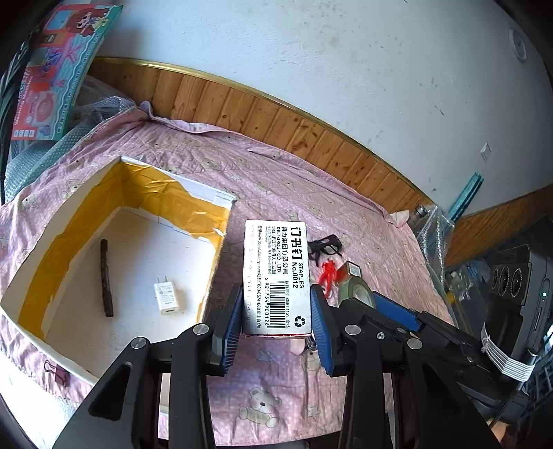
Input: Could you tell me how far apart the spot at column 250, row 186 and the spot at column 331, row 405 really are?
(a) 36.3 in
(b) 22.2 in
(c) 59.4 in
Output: (b) 22.2 in
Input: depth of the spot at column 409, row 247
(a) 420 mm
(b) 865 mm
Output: (b) 865 mm
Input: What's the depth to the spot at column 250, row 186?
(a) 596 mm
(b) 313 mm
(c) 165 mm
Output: (a) 596 mm
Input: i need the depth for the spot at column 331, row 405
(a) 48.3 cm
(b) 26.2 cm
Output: (b) 26.2 cm
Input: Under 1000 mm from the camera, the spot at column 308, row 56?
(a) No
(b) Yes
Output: (b) Yes
